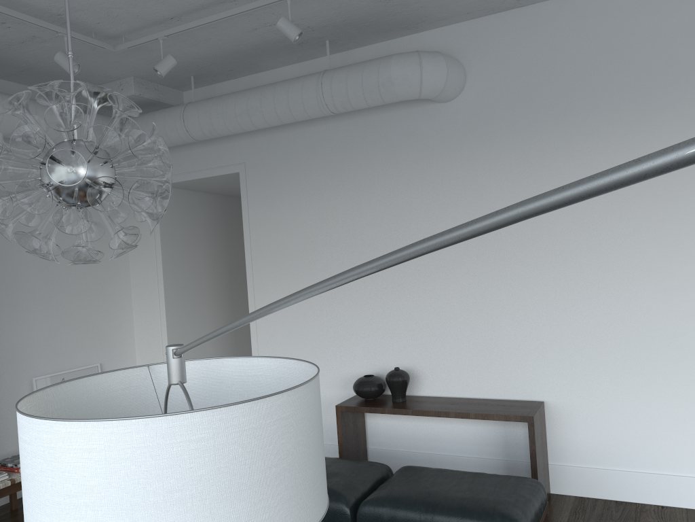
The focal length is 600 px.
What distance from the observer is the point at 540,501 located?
296cm

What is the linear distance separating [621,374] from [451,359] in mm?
1101

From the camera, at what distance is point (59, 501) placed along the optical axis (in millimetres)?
720

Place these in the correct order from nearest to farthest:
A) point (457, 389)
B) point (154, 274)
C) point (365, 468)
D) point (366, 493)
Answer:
point (366, 493)
point (365, 468)
point (457, 389)
point (154, 274)

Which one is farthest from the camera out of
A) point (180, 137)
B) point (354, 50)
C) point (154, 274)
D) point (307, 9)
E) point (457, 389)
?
point (154, 274)

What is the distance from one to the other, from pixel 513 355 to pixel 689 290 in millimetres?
1141

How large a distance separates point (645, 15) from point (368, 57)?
1.86 m

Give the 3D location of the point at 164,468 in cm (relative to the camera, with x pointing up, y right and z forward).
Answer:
(-24, -21, 70)

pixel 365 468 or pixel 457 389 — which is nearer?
pixel 365 468

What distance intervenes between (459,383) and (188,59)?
10.2 ft

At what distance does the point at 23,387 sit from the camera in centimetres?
468

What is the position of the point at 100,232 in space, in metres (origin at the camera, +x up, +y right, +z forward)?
(0.10, -0.84, 2.05)

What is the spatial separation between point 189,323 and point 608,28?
4278 millimetres

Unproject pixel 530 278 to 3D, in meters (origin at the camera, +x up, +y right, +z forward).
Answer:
(-0.12, 1.22, 4.02)

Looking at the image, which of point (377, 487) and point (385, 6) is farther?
point (385, 6)

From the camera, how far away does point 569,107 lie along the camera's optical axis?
3.87 meters

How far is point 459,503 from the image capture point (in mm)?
2812

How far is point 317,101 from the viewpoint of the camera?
13.9 ft

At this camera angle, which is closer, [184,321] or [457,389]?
[457,389]

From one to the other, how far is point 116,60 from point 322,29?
1.57 meters

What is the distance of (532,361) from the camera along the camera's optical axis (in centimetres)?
403

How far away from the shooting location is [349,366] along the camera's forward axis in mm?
4664

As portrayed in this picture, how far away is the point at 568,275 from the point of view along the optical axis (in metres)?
3.91
